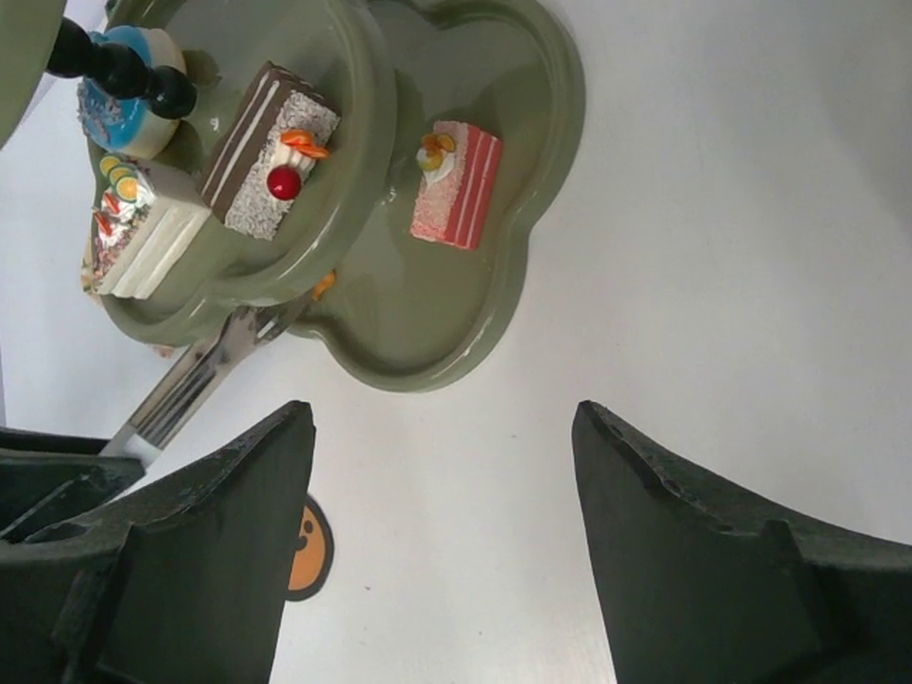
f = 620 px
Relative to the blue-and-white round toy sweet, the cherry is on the right in the image.
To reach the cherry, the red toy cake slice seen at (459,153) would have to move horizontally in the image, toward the left.
